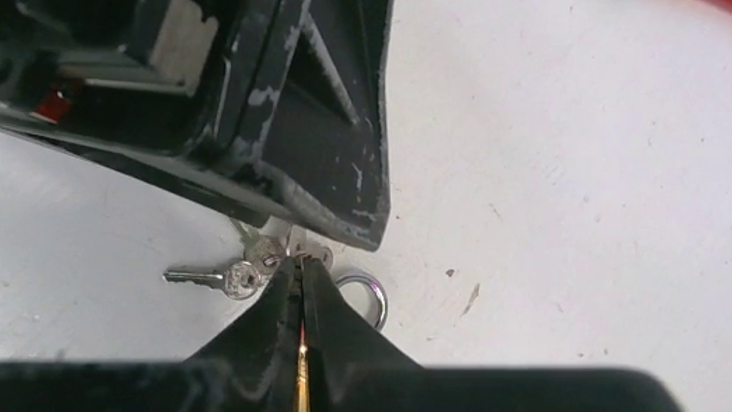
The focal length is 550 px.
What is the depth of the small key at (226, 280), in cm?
19.9
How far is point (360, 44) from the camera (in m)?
0.110
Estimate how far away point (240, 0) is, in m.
0.062
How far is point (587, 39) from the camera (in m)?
0.268
